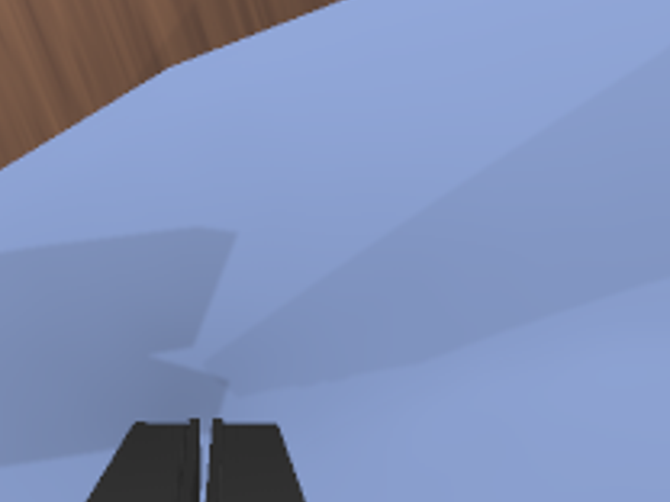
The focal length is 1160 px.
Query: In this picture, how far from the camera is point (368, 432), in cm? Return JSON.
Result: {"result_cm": 14.0}
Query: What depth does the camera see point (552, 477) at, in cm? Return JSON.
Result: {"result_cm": 14.5}
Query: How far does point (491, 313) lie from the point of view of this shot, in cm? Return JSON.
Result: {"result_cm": 13.0}
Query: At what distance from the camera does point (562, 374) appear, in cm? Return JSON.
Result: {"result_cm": 13.7}
